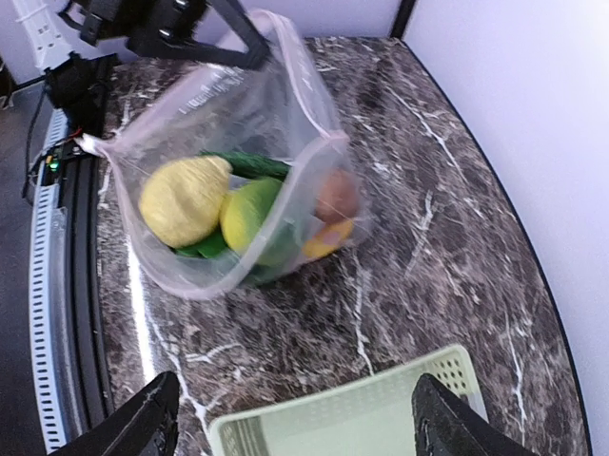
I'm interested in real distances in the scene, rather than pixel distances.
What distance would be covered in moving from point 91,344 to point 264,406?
240 mm

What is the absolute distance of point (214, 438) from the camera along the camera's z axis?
262mm

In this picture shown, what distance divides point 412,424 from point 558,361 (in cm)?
30.8

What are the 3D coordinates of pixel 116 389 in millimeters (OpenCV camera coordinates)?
(-228, 205, 336)

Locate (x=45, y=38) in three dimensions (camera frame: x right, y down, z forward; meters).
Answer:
(-0.374, -0.285, 0.328)

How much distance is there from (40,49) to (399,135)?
62.6 cm

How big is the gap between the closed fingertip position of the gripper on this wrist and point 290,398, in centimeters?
31.0

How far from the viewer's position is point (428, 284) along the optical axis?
1.457 ft

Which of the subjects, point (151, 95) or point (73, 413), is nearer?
point (73, 413)

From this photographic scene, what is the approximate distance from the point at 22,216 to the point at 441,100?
849 mm

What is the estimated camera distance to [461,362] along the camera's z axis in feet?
1.051

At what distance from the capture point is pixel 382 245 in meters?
0.463

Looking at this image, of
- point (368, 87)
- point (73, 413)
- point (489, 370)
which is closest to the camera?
point (73, 413)

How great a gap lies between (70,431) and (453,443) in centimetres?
45.9

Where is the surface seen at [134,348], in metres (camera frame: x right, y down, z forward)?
(-0.206, 0.153, 0.364)

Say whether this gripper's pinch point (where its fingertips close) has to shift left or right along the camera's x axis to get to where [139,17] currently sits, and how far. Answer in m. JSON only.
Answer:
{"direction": "left", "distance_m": 0.093}

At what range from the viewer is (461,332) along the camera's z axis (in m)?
0.418

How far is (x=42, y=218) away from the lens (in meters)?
0.418

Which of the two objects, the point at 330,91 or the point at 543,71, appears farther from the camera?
the point at 330,91

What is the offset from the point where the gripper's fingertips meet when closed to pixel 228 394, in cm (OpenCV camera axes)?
(-8.2, 15.0, 26.2)

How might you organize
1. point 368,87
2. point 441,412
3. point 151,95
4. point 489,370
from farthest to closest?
1. point 368,87
2. point 151,95
3. point 489,370
4. point 441,412

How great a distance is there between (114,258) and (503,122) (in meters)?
0.717

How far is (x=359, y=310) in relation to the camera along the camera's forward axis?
41.9 centimetres

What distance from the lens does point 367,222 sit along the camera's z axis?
477 mm

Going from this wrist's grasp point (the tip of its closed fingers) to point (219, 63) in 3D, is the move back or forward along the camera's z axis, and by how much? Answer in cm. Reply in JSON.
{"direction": "forward", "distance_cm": 8.2}

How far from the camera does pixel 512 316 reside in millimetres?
433

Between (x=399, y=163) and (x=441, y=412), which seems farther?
(x=399, y=163)
